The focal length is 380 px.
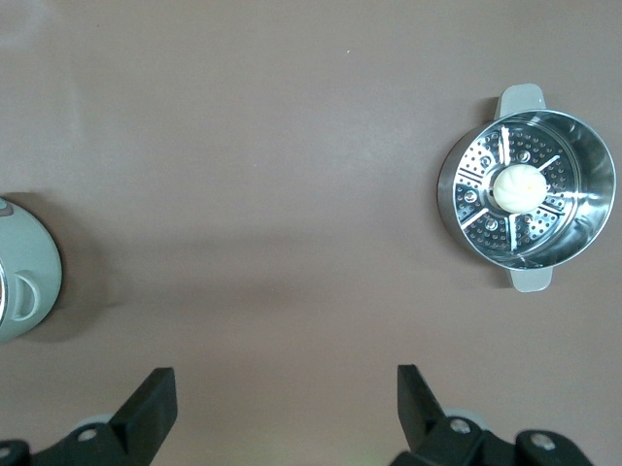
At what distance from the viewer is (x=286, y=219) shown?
641mm

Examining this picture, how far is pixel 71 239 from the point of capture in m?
0.66

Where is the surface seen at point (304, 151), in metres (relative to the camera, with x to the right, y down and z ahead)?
(-0.014, -0.137, 0.624)

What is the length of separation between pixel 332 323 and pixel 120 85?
53.9 centimetres

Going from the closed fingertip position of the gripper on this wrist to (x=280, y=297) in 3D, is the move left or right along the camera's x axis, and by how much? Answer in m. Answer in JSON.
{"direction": "left", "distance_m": 0.047}

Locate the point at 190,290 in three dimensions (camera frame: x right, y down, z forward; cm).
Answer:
(-21.6, 9.9, 66.3)

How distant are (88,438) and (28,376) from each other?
78.3cm

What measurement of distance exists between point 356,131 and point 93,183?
17.90 inches

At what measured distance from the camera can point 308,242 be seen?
0.65 metres

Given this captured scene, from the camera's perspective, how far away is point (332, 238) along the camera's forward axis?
64.3 centimetres

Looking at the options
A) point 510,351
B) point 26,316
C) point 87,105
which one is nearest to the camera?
point 26,316

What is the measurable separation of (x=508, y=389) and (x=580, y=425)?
0.15 metres

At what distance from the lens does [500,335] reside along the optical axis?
2.163ft

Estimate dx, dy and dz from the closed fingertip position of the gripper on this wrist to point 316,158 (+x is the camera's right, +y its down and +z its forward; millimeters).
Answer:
(16, -186, 461)

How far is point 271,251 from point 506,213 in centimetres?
40.0

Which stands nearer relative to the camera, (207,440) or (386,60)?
(386,60)

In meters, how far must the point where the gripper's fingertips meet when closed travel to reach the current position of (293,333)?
0.52

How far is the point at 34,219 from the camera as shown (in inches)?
24.72

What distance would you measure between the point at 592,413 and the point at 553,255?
325 mm

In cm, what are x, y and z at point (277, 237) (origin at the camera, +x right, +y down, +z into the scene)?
(-6.1, 0.5, 64.5)

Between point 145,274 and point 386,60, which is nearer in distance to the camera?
point 386,60

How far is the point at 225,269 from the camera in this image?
65.5 centimetres

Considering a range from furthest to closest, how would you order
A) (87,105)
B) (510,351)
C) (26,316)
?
(510,351) > (87,105) > (26,316)

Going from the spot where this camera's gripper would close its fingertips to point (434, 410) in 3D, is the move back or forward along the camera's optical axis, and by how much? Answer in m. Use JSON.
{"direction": "back", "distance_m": 0.050}

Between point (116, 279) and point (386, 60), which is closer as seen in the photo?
point (386, 60)

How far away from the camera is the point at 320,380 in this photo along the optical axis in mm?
679

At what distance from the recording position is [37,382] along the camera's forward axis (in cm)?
69.4
